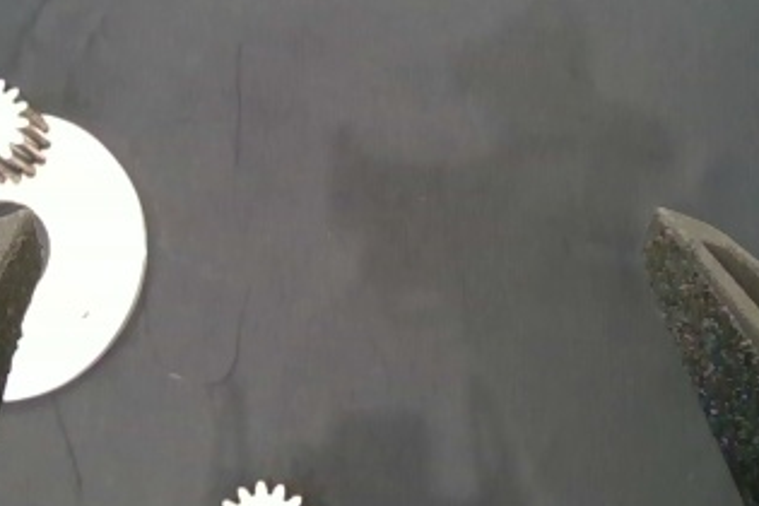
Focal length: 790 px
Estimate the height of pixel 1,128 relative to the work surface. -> 3.5 cm
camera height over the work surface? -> 35.1 cm
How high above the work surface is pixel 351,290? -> 0.0 cm
